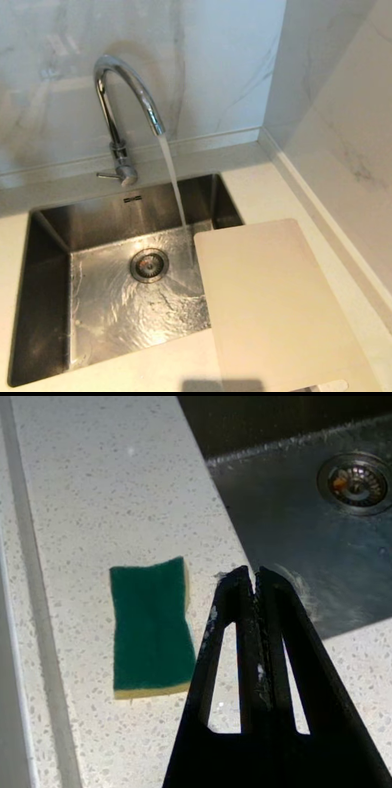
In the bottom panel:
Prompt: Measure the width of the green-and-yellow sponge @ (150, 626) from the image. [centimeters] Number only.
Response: 5.3

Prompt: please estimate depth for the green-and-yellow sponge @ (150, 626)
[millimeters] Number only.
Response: 338

